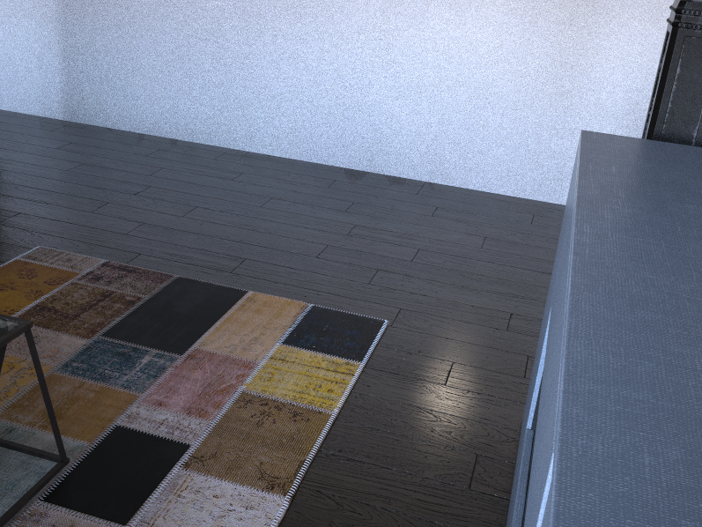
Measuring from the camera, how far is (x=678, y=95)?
201 centimetres

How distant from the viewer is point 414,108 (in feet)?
13.7

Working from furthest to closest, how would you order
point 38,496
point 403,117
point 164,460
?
point 403,117, point 164,460, point 38,496

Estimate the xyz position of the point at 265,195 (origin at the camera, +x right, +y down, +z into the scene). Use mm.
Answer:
(-423, -338, 3857)

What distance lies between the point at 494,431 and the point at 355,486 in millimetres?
474

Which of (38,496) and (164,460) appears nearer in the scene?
(38,496)

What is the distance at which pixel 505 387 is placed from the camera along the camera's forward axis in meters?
2.40

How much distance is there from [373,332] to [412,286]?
44 cm

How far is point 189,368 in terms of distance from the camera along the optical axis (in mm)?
2312

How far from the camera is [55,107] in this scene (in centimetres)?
481

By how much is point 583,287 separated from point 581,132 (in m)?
0.98

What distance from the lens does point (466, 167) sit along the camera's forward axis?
422cm

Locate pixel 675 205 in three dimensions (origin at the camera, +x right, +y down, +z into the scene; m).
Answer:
(0.58, -0.10, 1.40)

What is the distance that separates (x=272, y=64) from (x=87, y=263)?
6.13 feet

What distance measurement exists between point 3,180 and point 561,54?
2.79 meters

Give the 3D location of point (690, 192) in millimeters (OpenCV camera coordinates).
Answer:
(650, -136, 1493)

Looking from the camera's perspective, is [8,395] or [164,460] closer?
[164,460]

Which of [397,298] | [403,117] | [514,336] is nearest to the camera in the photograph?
[514,336]

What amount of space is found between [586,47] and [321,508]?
2866 mm

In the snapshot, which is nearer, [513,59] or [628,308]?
[628,308]

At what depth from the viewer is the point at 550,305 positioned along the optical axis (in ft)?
5.37

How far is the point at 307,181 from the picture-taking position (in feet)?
13.6

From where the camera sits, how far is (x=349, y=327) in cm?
264
